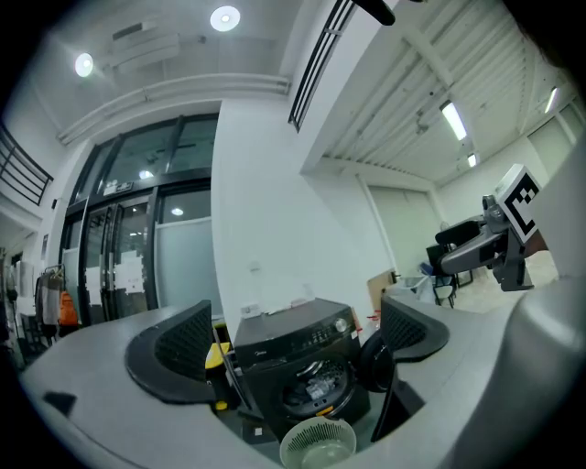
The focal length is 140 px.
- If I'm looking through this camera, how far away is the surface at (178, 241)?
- 55.2 inches.
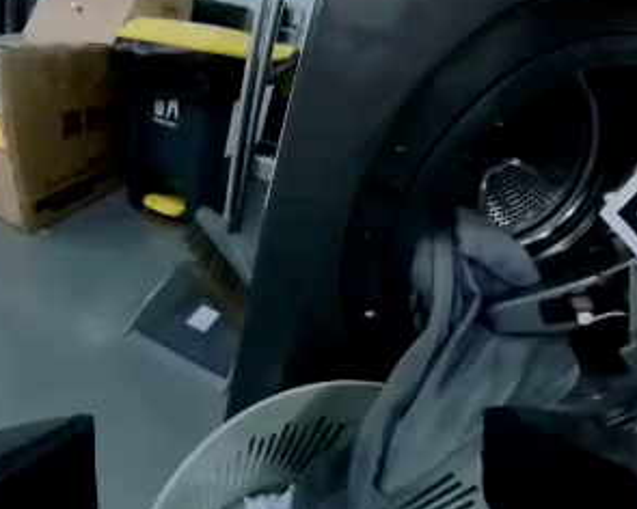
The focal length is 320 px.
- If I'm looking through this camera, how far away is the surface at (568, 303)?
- 7.6 inches.
